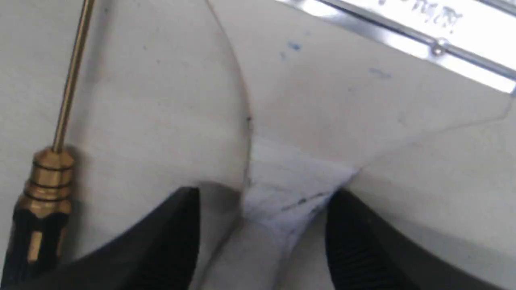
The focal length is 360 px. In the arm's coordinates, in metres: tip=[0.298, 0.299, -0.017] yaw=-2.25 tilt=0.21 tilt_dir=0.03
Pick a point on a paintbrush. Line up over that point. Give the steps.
Paintbrush: pixel (322, 105)
Going straight down, the gripper lands at: (264, 215)
Gap right in the picture ≈ 0.017 m
Gap up in the picture ≈ 0.038 m
Picture right, in the arm's axes = (cos(yaw), sin(yaw)) = (cos(-2.25), sin(-2.25)) = (-0.628, -0.778)
Picture up, in the arm's axes = (-sin(yaw), cos(yaw)) = (0.778, -0.628)
Move = gap right · picture right + gap up · picture up = 0.017 · (-0.628, -0.778) + 0.038 · (0.778, -0.628) = (0.019, -0.037) m
Target = tip + move = (0.298, 0.299) + (0.019, -0.037) = (0.317, 0.262) m
Distance to move = √(0.019² + (-0.037)²) = 0.042 m
Lined up before the move (within 0.02 m)? 0.042 ≥ 0.02, so no
